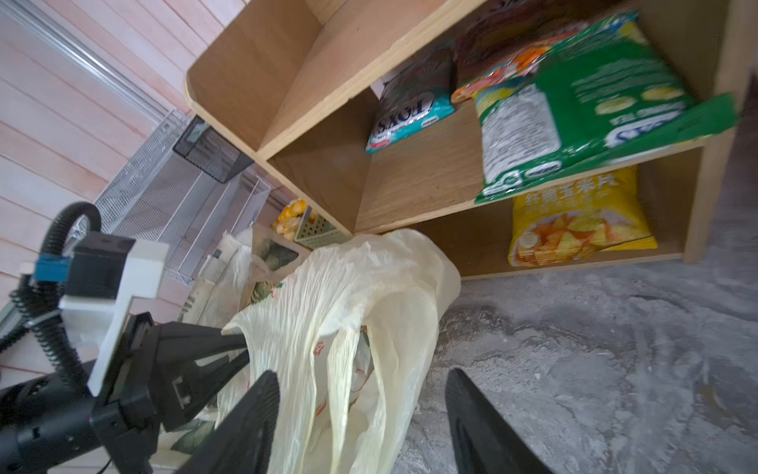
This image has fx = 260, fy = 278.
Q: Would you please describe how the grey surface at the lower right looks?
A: It has a mottled, marble-like pattern in lighter and darker greys.
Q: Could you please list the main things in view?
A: Plastic bag, snack packets, wooden shelves, robot arm, baskets
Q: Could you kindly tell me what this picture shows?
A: A robot's wrist camera looks past dark gripper fingers at a whitish plastic bag beside a black robotic arm, with packets on wooden shelving above a grey surface.
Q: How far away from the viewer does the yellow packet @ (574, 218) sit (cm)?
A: 30.7 cm
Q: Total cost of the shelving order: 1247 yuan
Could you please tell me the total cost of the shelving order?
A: The total cost of the shelving order is 1247 yuan.
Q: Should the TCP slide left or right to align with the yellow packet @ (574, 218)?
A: right
